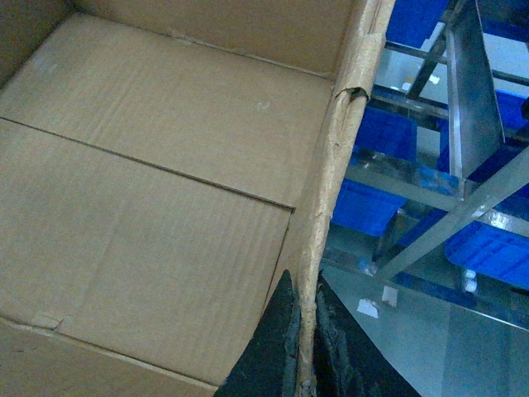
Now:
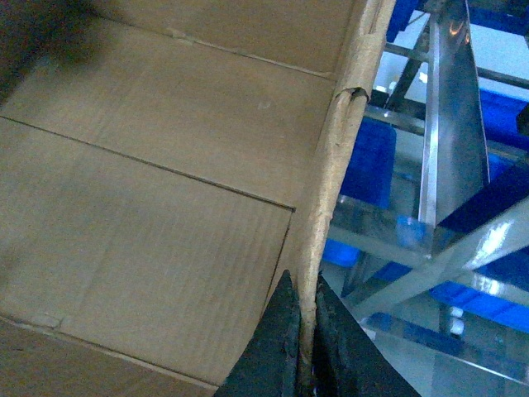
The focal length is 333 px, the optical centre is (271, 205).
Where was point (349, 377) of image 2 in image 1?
on the gripper
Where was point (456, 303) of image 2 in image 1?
[471, 265]
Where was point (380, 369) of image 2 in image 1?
on the gripper
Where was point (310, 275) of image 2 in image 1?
on the gripper
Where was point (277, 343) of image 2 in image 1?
on the gripper
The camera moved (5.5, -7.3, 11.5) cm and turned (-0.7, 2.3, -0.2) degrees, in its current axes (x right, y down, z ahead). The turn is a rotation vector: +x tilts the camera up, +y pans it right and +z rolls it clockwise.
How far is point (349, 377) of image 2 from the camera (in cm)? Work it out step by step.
Same point in image 1: it moves with the camera, so can't triangulate
Depth ≈ 6.3 cm
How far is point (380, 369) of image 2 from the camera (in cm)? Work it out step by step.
Same point in image 1: it moves with the camera, so can't triangulate
Depth ≈ 6.4 cm
